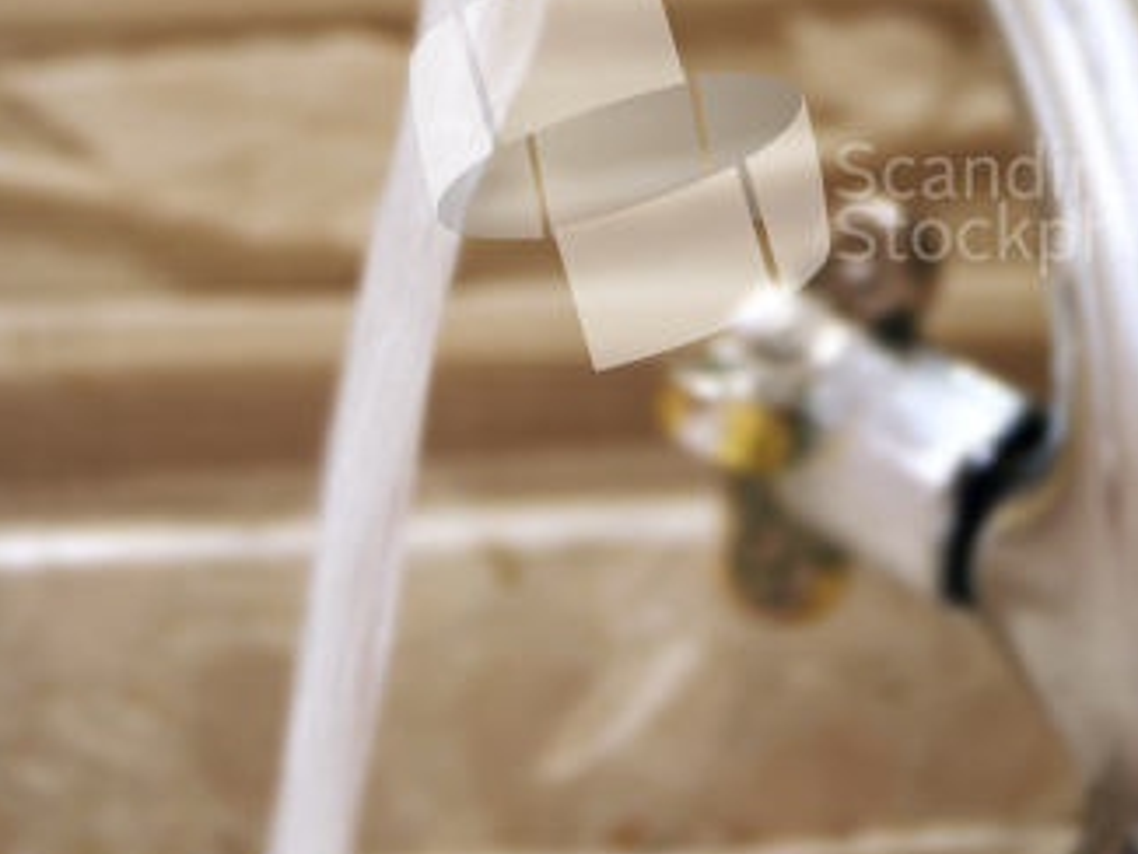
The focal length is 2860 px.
- What is the distance between the camera and the faucet handle at <852, 428>?
A) 73 in
B) 15 in
C) 7 in
D) 33 in
- B)
- Would you mind estimating how wide the faucet handle at <852, 428> is?
A) 2 in
B) 3 in
- A)
